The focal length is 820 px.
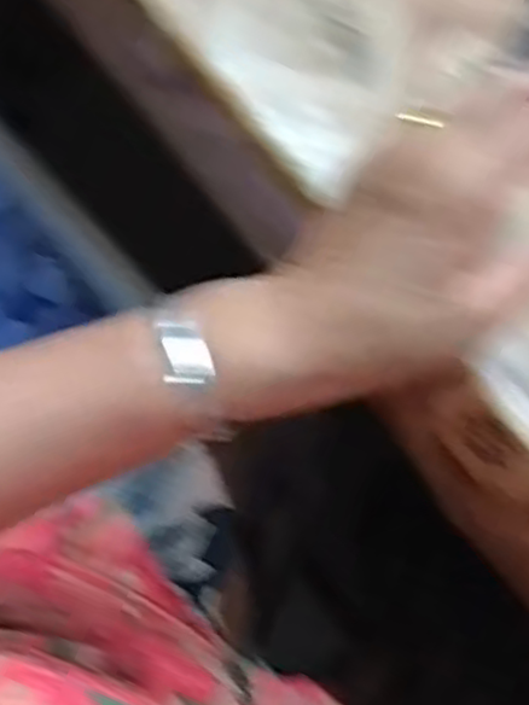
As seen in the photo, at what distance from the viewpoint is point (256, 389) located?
29.0cm

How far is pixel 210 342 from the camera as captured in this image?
0.951 ft

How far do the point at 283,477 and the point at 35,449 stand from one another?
0.250 m

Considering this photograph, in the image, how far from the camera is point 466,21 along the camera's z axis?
41.4 cm

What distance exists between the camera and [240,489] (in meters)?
0.504

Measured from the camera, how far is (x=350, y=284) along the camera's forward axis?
11.36 inches

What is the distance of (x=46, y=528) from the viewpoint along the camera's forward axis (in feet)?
1.447

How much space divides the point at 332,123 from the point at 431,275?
0.451 feet

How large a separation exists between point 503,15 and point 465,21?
0.060 ft

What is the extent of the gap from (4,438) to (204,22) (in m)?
0.227

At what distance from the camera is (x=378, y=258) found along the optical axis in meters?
0.289

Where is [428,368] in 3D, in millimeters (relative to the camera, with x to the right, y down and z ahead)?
(56, 7, 294)

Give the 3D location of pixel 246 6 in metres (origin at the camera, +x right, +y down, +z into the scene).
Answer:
(-0.010, -0.161, 0.404)

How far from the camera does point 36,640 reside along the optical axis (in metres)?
0.381

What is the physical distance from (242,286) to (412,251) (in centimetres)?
6.0

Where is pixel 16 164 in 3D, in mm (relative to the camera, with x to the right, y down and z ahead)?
(-243, -180, 795)

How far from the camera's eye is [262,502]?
0.507 metres
